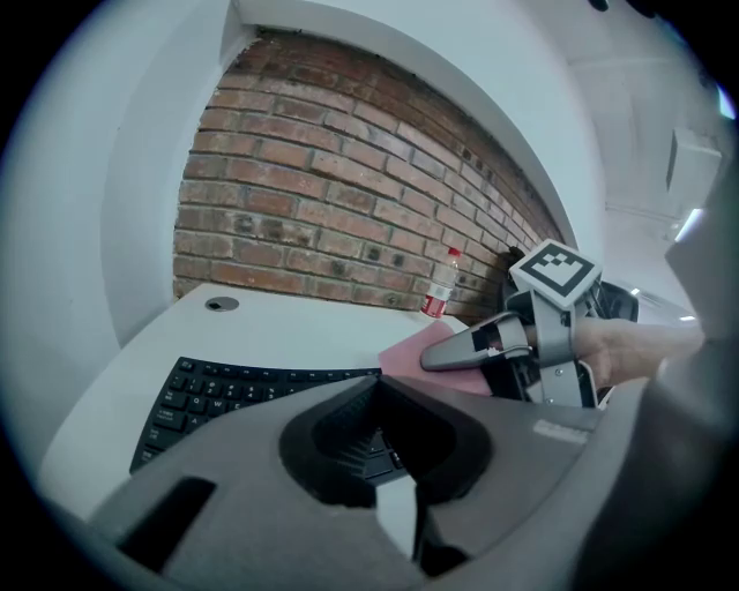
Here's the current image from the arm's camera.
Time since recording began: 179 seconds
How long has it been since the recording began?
It has been 179 seconds since the recording began.
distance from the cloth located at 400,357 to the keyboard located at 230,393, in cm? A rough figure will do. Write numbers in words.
eighteen centimetres
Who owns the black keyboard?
I can't tell from the photo who owns the keyboard.
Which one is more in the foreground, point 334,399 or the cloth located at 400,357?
point 334,399
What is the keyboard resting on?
The keyboard is resting on a white desk.
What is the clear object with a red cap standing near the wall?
A plastic bottle
